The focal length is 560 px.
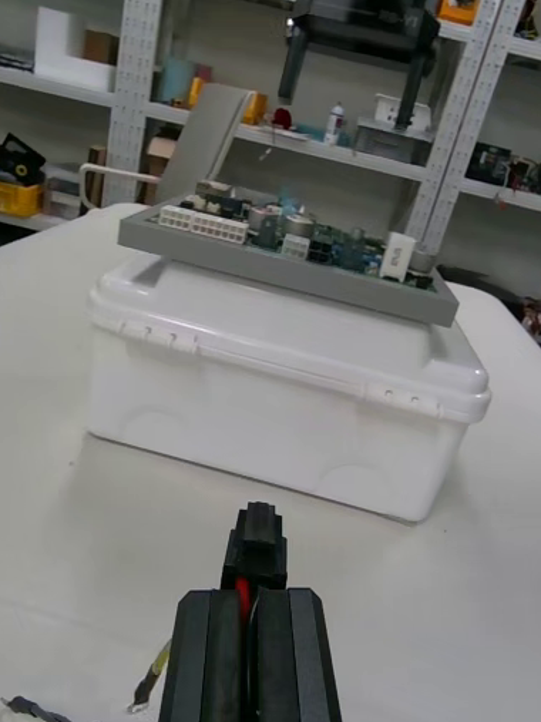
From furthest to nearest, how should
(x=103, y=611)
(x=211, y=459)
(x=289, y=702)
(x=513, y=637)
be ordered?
1. (x=211, y=459)
2. (x=513, y=637)
3. (x=103, y=611)
4. (x=289, y=702)

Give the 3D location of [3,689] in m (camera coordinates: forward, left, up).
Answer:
(0.210, 0.101, -0.125)

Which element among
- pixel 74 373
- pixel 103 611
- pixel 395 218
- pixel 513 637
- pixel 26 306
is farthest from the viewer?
pixel 395 218

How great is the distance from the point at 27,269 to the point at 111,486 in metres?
0.39

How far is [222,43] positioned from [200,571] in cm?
305.4

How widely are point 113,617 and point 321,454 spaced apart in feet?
0.50

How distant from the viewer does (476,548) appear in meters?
0.35

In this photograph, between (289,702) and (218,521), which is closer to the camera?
(289,702)

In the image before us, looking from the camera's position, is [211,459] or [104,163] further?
[104,163]

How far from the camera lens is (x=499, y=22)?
2.34 m

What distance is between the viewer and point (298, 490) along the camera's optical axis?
0.36 m

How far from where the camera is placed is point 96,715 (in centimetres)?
20.9

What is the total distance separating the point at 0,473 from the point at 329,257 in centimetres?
22.3

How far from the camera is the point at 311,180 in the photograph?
298.6cm

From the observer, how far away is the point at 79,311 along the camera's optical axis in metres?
0.55

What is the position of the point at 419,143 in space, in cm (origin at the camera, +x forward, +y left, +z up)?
(258.7, -69.2, 101.7)

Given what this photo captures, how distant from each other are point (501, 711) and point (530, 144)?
10.583 ft

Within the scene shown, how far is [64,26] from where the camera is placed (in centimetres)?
250.0

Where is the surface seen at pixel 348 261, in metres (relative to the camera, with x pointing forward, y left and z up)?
(0.315, -0.044, 0.056)

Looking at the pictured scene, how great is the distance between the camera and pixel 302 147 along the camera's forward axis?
2.57 meters

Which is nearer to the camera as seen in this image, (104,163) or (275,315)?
(275,315)

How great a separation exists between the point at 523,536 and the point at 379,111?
2.48 metres

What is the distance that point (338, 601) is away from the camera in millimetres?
287
